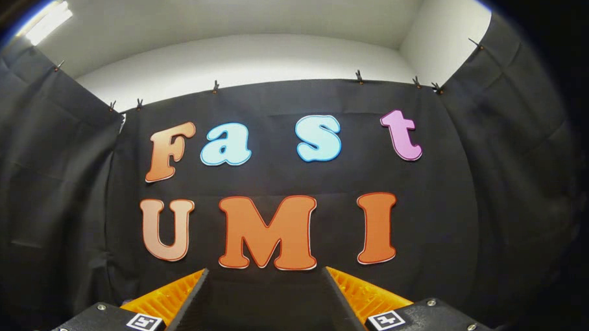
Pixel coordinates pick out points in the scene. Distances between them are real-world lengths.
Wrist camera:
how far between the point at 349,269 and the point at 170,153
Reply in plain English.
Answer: The point at 349,269 and the point at 170,153 sit about 0.957 m from each other.
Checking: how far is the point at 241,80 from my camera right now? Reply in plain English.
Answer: From where the picture was taken, the point at 241,80 is about 1.538 m away.
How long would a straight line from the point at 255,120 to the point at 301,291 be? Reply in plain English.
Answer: The vector from the point at 255,120 to the point at 301,291 has a length of 0.825 m.
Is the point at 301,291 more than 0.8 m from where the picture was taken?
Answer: no
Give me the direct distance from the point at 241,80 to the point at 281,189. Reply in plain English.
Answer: The vector from the point at 241,80 to the point at 281,189 has a length of 1.212 m.
